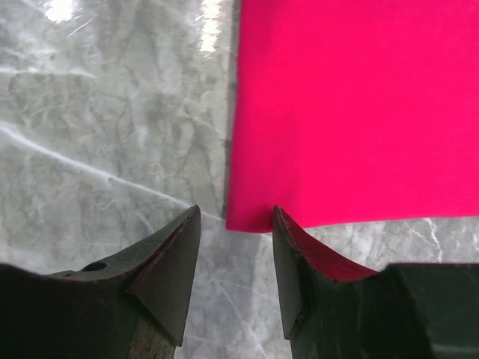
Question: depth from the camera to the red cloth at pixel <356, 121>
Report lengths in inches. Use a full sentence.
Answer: Seen from the camera, the red cloth at pixel <356, 121> lies at a depth of 6.1 inches.

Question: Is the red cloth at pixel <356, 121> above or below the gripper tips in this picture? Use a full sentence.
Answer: In the picture, the red cloth at pixel <356, 121> is above the gripper tips.

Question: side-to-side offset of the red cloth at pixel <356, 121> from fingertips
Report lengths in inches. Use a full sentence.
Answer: Centering the tool tip on the red cloth at pixel <356, 121> calls for a sideways translation of 2.5 inches right.

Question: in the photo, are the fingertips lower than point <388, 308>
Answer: No.

